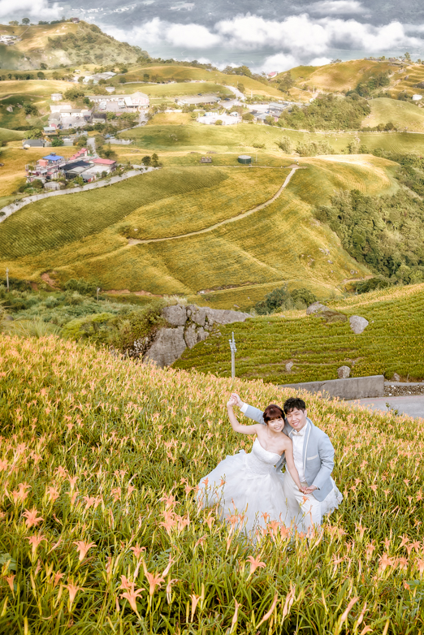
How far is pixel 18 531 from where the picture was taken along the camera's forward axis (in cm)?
229

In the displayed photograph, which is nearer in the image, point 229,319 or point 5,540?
point 5,540

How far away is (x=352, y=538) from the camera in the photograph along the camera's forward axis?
351 centimetres

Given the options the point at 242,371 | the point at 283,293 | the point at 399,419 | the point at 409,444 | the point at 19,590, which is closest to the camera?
the point at 19,590

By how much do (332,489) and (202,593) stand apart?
295 centimetres

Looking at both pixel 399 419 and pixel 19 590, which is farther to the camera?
pixel 399 419

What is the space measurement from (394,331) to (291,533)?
95.8 ft

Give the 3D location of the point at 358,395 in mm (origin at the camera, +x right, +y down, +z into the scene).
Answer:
(8635, 4597, 25885)

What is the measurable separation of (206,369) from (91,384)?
68.4ft

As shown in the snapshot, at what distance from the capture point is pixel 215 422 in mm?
5796

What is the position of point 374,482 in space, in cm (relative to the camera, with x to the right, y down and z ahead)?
(168, 171, 454)

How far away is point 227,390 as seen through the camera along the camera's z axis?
334 inches

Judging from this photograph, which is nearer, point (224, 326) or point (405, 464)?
point (405, 464)

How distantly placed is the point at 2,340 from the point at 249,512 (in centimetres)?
479

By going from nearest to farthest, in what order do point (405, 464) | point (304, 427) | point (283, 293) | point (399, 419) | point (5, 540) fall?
point (5, 540) < point (304, 427) < point (405, 464) < point (399, 419) < point (283, 293)

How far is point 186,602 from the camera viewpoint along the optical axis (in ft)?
6.68

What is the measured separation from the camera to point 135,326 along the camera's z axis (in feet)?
88.7

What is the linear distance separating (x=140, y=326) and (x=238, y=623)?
83.5 feet

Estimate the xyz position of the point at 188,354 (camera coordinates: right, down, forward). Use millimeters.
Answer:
(-1429, 2314, 27689)

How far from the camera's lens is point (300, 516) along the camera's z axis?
170 inches

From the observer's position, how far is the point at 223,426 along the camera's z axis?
19.3 ft

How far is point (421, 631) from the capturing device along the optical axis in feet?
6.90

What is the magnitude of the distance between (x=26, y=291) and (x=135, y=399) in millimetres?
79834
